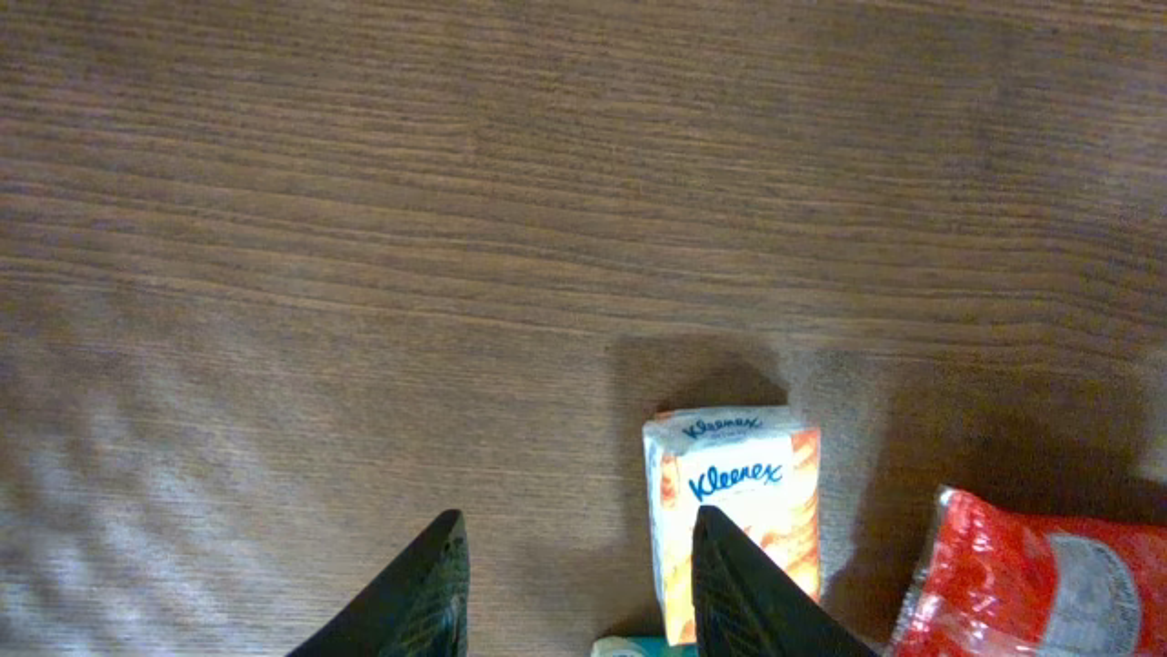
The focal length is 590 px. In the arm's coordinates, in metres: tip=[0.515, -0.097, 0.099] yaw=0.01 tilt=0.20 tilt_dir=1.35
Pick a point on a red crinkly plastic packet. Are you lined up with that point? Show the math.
Red crinkly plastic packet: at (1034, 584)
Where the gripper would land: (568, 349)
Gap right in the picture ≈ 0.145 m
Gap up in the picture ≈ -0.066 m
Picture right, in the arm's axes = (cos(yaw), sin(yaw)) = (cos(0.01), sin(0.01)) = (1.000, 0.010)
Picture up, in the arm's axes = (-sin(yaw), cos(yaw)) = (-0.010, 1.000)
Move = gap right × picture right + gap up × picture up = 0.145 × (1.000, 0.010) + (-0.066) × (-0.010, 1.000) = (0.146, -0.065) m
Target = tip + move = (0.515, -0.097) + (0.146, -0.065) = (0.661, -0.162) m
Length of the move = √(0.146² + (-0.065)²) = 0.160 m
Lined up (within 0.02 m)? 0.160 ≥ 0.02, so no
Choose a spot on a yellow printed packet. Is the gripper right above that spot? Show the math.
Yellow printed packet: at (732, 457)
Where the gripper would land: (568, 349)
Gap right in the picture ≈ 0.049 m
Gap up in the picture ≈ -0.025 m
Picture right, in the arm's axes = (cos(yaw), sin(yaw)) = (cos(0.01), sin(0.01)) = (1.000, 0.010)
Picture up, in the arm's axes = (-sin(yaw), cos(yaw)) = (-0.010, 1.000)
Move = gap right × picture right + gap up × picture up = 0.049 × (1.000, 0.010) + (-0.025) × (-0.010, 1.000) = (0.049, -0.025) m
Target = tip + move = (0.515, -0.097) + (0.049, -0.025) = (0.564, -0.122) m
Length of the move = √(0.049² + (-0.025)²) = 0.055 m
Lined up (within 0.02 m)? 0.055 ≥ 0.02, so no
